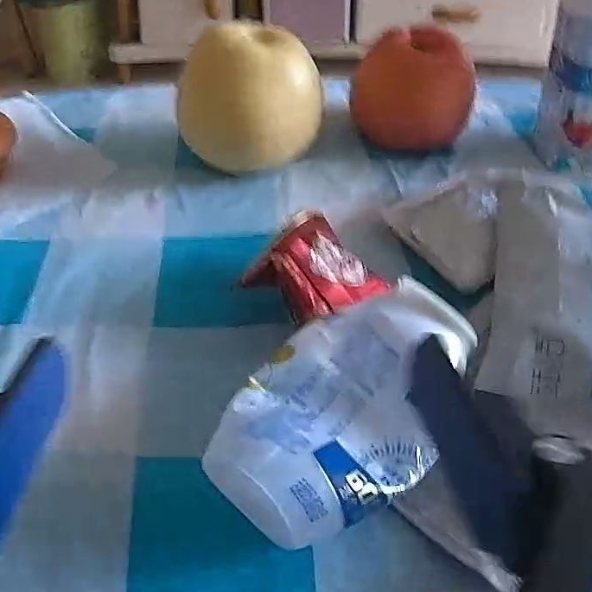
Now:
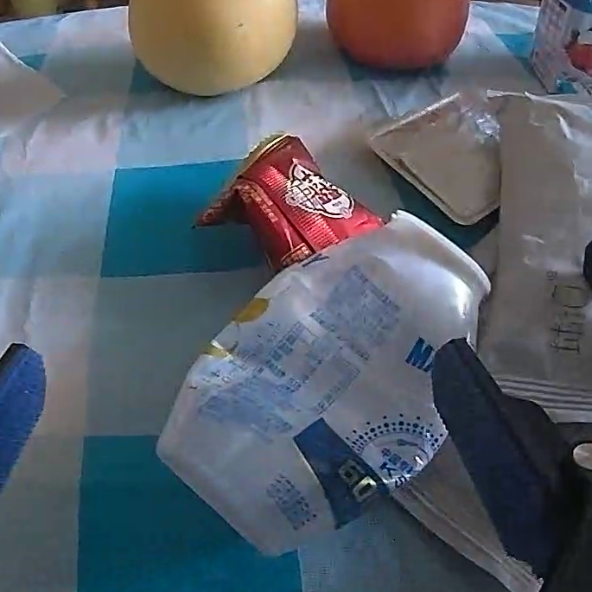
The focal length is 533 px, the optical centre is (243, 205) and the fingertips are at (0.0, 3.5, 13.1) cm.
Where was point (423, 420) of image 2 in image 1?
[417, 444]
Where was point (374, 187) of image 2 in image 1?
[387, 257]
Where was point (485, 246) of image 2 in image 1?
[481, 308]
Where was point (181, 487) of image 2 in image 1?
[219, 497]
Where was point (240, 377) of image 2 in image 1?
[271, 406]
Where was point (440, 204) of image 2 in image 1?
[443, 271]
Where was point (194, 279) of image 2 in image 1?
[232, 331]
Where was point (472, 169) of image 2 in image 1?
[473, 241]
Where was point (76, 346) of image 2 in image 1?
[130, 381]
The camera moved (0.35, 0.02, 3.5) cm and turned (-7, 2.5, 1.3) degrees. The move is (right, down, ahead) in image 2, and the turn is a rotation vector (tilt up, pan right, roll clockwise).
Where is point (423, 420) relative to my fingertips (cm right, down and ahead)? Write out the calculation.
In image 1: (417, 444)
Lens distortion: too large to triangulate
Depth ≈ 11.2 cm
Right of the camera ≈ 4.2 cm
Down from the camera ≈ 5.0 cm
Offset = (right, down, depth) - fingertips = (4.2, 5.0, 11.2) - (0.0, 3.5, 13.1) = (4.2, 1.5, -1.9) cm
Between the fingers? maybe
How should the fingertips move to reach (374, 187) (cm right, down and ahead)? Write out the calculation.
In image 1: (387, 257)
Lens distortion: too large to triangulate
Depth ≈ 20.5 cm
Right of the camera = (x - centre x) · depth / focal length = (374 - 243) · 20.5 / 533 = 5.0 cm
Down from the camera = (y - centre y) · depth / focal length = (187 - 205) · 20.5 / 533 = -0.7 cm
Offset = (right, down, depth) - fingertips = (5.0, -0.7, 20.5) - (0.0, 3.5, 13.1) = (5.0, -4.2, 7.4) cm
Between the fingers? no
